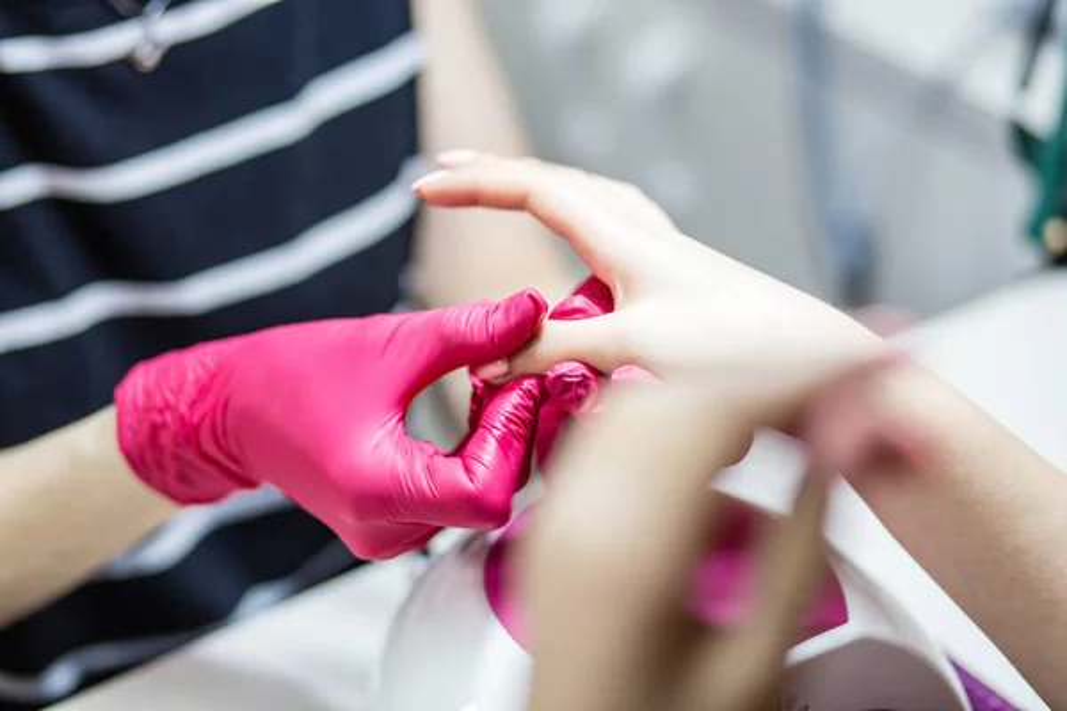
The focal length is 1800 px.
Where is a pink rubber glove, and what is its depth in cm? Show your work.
Position in the image: (340, 422)
Opposite edges: (120, 425), (536, 418)
Apparent size = √((536 - 120)² + (425 - 418)²) = 416 px
True size ≈ 17.0 cm
Depth = focal length · true size / apparent size = 1800 · 17.0 / 416 = 73.6 cm
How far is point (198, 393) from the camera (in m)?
0.785
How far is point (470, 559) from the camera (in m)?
0.718
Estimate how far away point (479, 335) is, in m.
0.708
